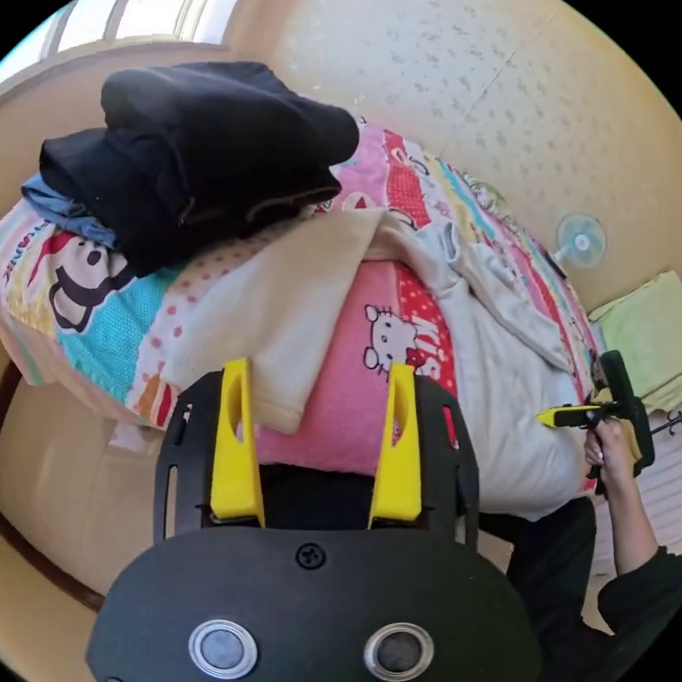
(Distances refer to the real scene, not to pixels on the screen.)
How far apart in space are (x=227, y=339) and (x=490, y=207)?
4.370 ft

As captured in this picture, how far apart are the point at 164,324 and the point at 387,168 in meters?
0.693

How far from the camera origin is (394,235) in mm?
308

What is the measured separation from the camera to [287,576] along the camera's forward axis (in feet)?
0.118

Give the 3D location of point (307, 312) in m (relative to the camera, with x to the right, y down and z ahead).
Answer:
(-0.028, -0.024, 0.202)

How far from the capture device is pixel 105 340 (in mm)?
138

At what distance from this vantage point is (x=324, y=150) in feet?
0.602

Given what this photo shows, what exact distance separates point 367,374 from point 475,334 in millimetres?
169

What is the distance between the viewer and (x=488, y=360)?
28.6 cm

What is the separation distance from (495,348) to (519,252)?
0.843 metres

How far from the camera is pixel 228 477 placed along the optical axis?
0.062 m

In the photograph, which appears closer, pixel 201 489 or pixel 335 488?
pixel 201 489

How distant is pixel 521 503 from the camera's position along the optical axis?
258 millimetres

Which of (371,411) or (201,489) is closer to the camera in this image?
(201,489)

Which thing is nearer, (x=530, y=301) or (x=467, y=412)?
(x=467, y=412)

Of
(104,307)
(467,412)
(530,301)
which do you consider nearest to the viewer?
(104,307)

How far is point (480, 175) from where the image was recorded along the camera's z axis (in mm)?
1167

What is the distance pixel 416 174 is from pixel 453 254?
0.565 metres

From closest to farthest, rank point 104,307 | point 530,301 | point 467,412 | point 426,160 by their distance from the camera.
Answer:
1. point 104,307
2. point 467,412
3. point 530,301
4. point 426,160

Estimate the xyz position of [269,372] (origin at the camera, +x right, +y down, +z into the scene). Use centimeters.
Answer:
(-5.1, 2.2, 17.1)

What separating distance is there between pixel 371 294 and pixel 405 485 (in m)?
0.224

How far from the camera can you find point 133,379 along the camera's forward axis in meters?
0.143

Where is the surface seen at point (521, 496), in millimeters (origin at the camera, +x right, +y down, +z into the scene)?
(268, 213, 253)
